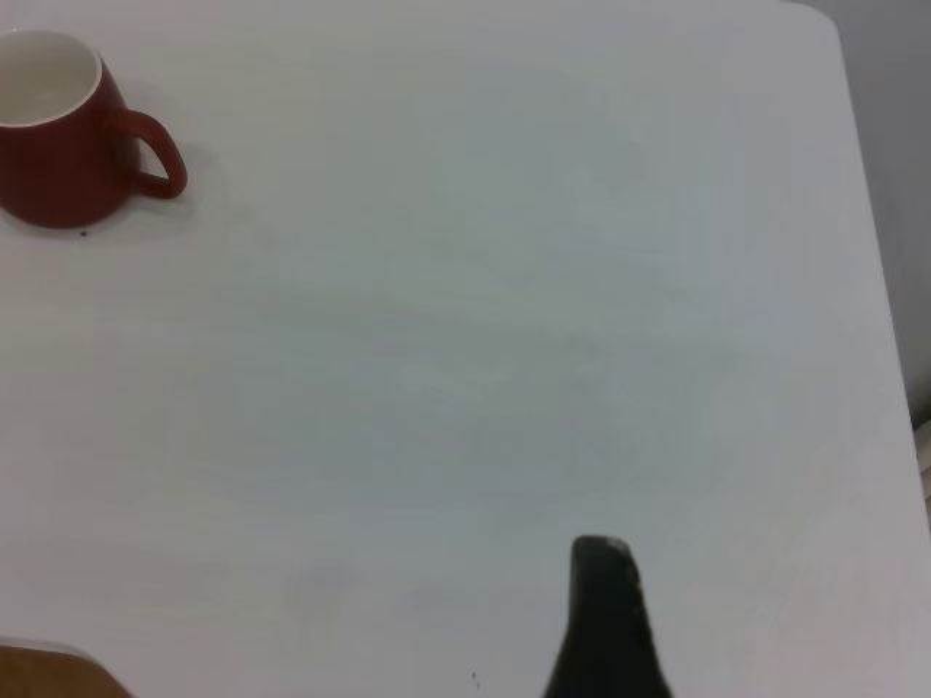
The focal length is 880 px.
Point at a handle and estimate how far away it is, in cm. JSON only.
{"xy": [137, 124], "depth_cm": 50.3}
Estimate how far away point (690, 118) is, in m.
0.650
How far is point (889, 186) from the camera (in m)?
0.785
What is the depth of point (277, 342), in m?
0.531
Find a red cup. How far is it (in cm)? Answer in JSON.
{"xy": [69, 131], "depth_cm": 47.7}
